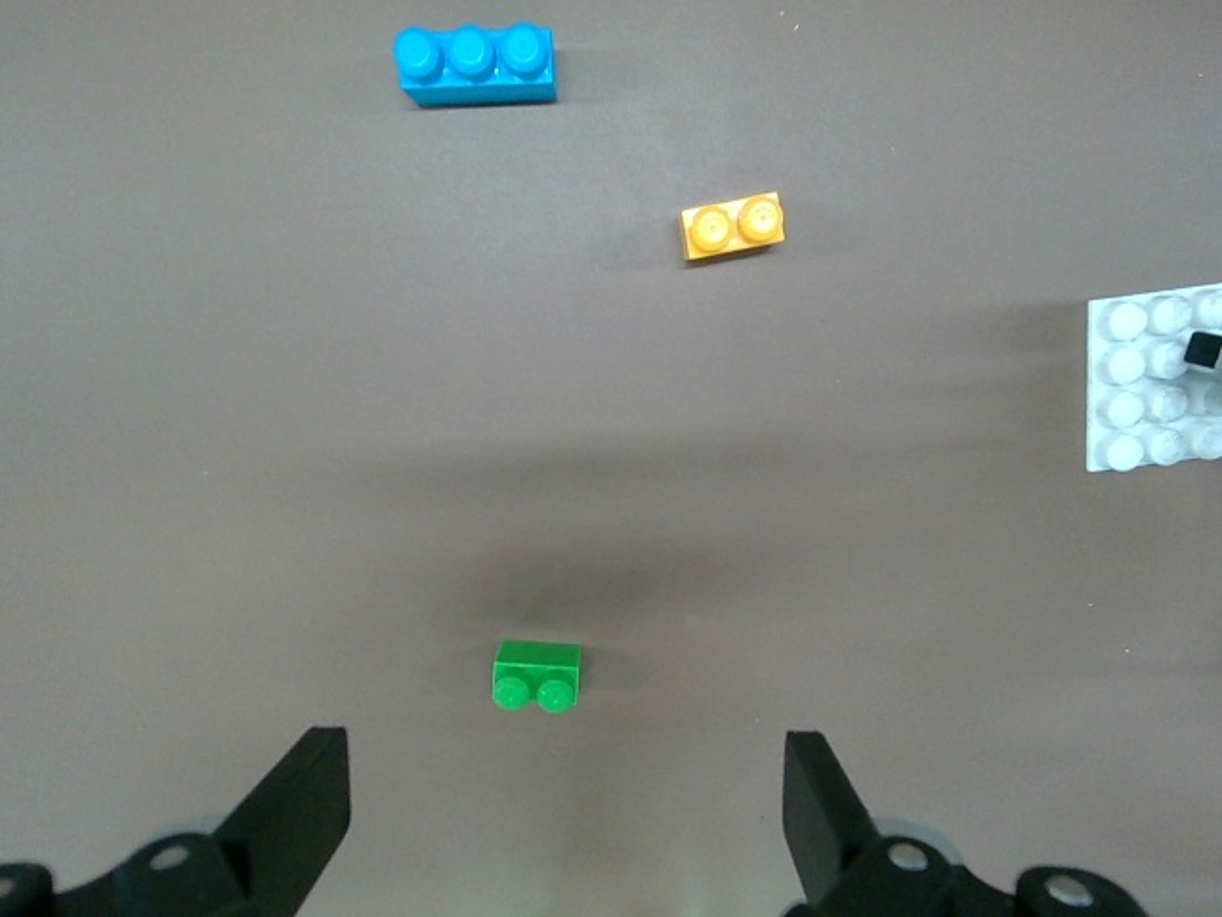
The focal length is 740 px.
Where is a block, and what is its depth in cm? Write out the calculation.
Location: (472, 65)
Opposite edges: (398, 68), (553, 62)
Size in pixels = √((553 − 398)² + (68 − 62)²) = 155 px
Actual size ≈ 9.2 cm
Distance = focal length × actual size ÷ size in pixels = 740 × 9.2 ÷ 155 = 43.9 cm
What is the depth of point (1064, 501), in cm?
55.5
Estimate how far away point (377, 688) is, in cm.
58.0
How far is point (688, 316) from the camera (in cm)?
51.8
